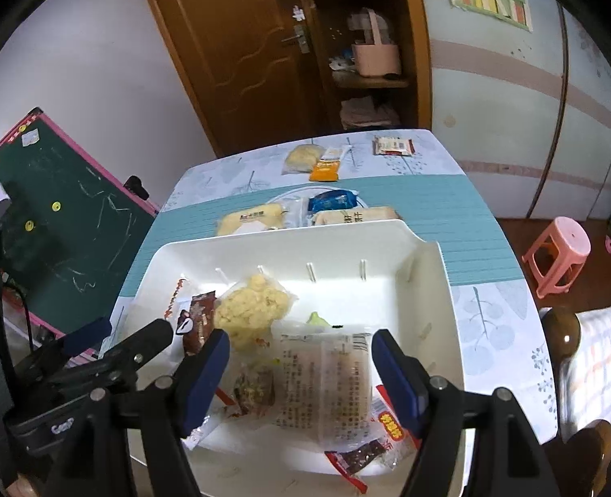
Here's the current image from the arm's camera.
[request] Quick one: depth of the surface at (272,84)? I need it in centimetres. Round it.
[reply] About 127 cm.
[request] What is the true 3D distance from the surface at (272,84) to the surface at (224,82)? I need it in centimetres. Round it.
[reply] Around 31 cm, point to point.
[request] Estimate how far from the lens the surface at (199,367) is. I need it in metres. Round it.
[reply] Depth: 0.08 m.
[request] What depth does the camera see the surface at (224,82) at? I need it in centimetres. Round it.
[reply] Roughly 125 cm from the viewpoint.
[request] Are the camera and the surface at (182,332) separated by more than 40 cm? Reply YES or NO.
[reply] NO
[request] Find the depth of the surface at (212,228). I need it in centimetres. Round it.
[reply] It's 42 cm away.
